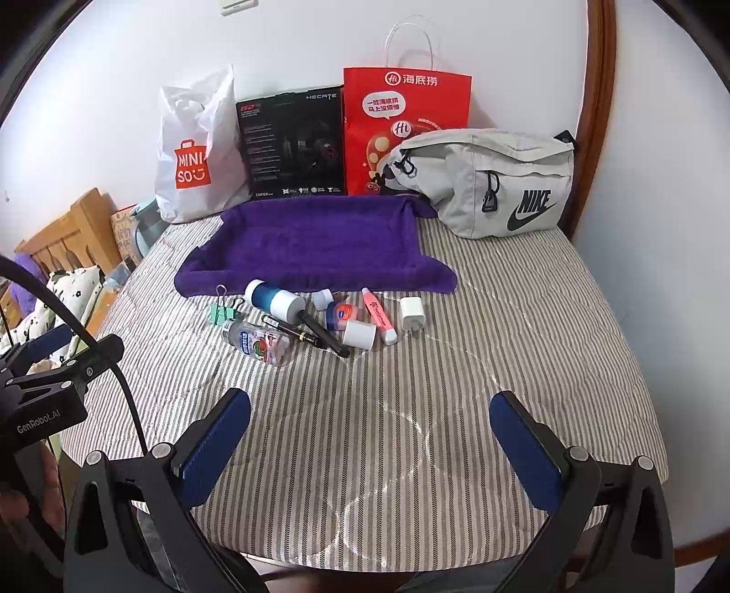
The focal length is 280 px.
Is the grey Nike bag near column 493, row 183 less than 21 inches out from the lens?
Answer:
Yes.
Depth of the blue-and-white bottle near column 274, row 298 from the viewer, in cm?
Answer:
31.8 centimetres.
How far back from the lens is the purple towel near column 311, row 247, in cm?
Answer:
42.8 centimetres.
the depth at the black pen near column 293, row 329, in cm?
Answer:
30.6 centimetres.
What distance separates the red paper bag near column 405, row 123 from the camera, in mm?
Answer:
412 millimetres.
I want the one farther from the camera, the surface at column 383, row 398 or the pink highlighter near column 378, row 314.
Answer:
The pink highlighter near column 378, row 314.
